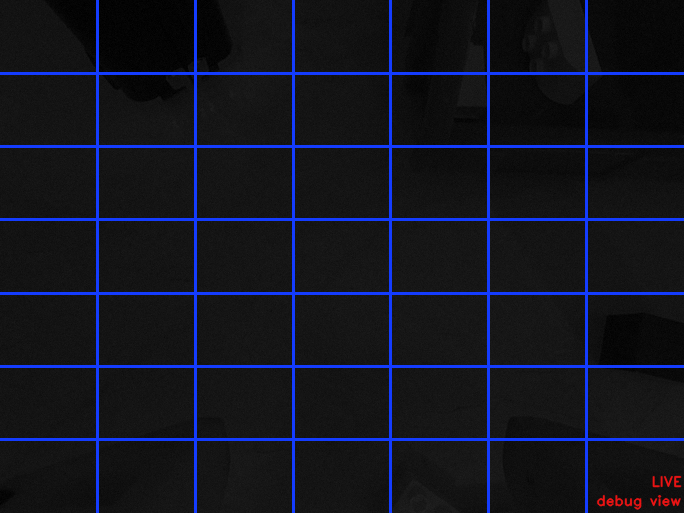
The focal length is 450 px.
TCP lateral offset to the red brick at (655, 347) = Right: 153 millimetres.
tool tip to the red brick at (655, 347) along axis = 124 millimetres.
